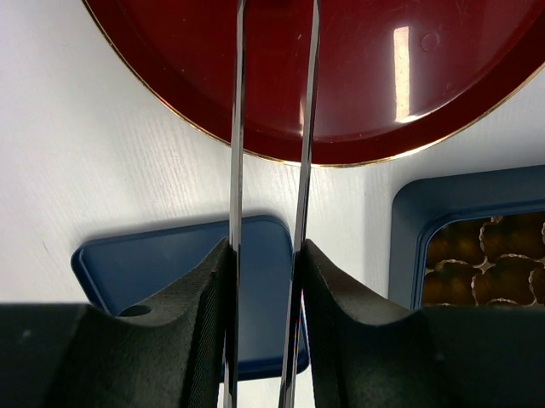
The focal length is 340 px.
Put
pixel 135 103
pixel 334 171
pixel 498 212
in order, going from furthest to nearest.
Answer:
pixel 334 171 > pixel 135 103 > pixel 498 212

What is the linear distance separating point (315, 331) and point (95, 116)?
222 millimetres

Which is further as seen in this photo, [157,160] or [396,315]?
[157,160]

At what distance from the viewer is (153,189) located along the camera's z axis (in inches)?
10.17

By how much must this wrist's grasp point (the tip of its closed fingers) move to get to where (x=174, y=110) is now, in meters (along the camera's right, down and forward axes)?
(-0.058, -0.077, 0.056)

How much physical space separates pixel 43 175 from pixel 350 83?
0.773ft

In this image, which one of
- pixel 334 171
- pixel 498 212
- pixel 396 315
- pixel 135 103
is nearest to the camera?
pixel 396 315

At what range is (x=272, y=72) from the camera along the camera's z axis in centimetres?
21.9

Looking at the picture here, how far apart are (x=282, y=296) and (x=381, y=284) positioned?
9.1cm

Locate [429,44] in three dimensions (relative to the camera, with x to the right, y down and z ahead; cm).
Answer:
(9.9, -10.3, 21.0)

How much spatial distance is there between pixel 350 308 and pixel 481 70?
0.217m

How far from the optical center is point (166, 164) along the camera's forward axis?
249 millimetres

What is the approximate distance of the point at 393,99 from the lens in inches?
8.88

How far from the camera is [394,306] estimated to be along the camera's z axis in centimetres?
7.6

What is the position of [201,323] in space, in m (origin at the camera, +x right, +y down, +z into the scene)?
(-0.014, 0.023, 0.066)

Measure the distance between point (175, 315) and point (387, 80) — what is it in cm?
21.0

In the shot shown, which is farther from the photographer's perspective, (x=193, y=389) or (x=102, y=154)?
(x=102, y=154)

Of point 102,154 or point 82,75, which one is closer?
point 82,75

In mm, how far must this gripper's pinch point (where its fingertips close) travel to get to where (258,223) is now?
122

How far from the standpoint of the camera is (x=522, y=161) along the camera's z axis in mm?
250

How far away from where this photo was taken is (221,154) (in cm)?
24.6

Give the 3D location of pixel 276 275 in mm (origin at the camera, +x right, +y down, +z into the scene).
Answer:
(3, 62, 297)

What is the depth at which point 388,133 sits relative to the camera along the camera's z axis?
0.762ft

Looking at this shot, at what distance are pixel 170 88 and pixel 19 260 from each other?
0.700ft

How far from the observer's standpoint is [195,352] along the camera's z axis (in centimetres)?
6.2

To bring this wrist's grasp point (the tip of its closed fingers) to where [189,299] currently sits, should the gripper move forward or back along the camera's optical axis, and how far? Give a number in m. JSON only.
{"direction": "back", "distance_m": 0.068}

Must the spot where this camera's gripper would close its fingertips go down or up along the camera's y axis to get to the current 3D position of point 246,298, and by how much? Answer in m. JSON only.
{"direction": "down", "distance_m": 0.068}
